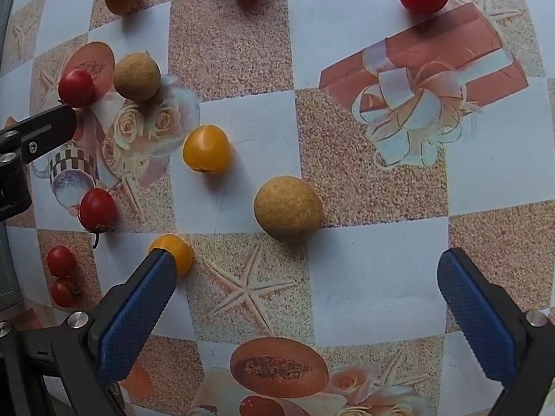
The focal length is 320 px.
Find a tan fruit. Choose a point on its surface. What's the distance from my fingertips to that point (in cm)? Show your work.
Where the fingertips would meet: at (309, 249), depth ≈ 12.9 cm
Tan fruit: at (289, 207), depth ≈ 11.8 cm
Ahead = object depth − fingertip depth = 11.8 − 12.9 = -1.1 cm
Right of the fingertips ≈ -0.8 cm
Down from the fingertips ≈ -1.9 cm
Distance = √(ahead² + right² + down²) = √((-1.1)² + (-0.8)² + (-1.9)²) = 2.3 cm
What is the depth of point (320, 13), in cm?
14.1
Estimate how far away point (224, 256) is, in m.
0.15
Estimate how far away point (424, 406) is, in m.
0.13
